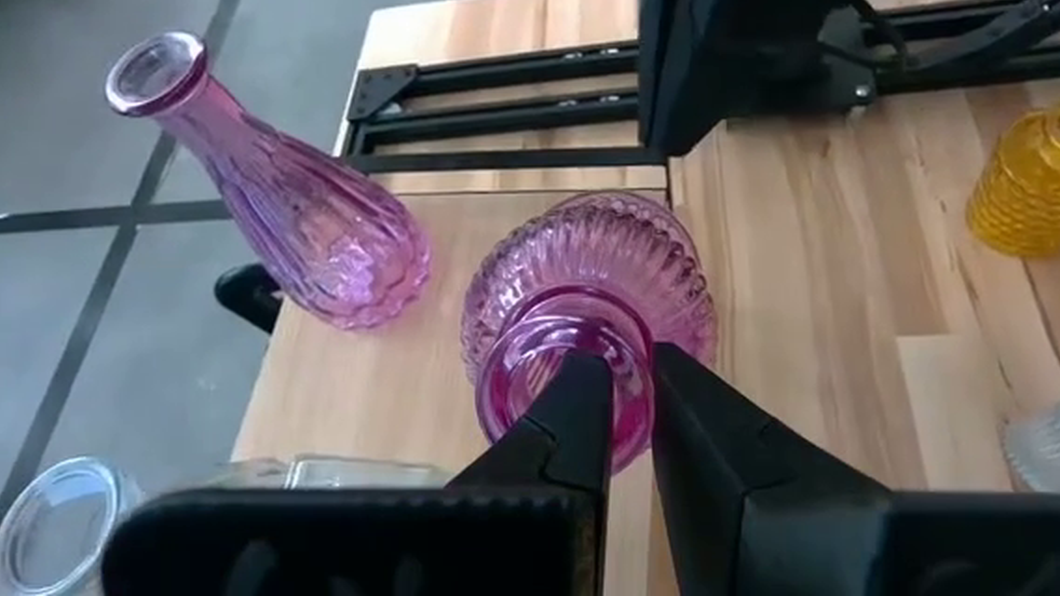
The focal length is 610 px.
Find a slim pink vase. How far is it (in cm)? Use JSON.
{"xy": [336, 239], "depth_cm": 25.7}
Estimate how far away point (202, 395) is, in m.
1.444
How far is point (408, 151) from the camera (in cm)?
53.3
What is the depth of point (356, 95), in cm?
55.8
